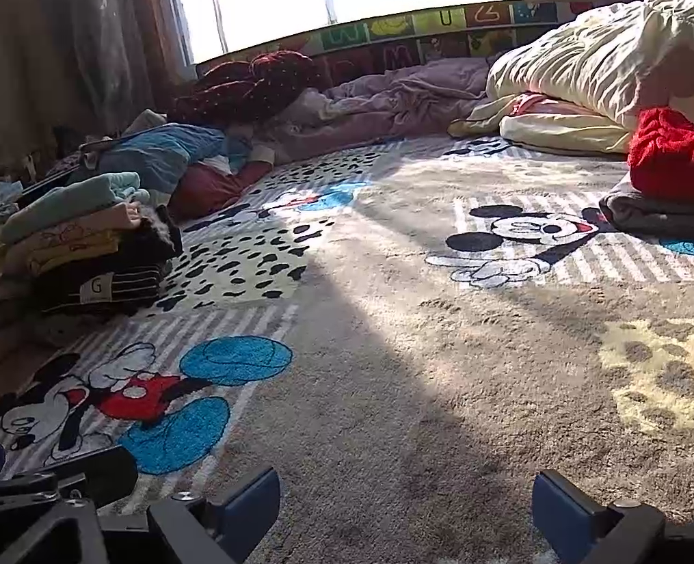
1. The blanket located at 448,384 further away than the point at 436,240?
No.
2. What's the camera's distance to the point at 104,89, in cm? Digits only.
182.0
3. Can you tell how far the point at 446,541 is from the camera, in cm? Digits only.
22.2
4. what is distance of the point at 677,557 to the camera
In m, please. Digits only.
0.067
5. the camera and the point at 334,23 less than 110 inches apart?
Yes.
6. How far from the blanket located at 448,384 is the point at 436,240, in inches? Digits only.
11.1
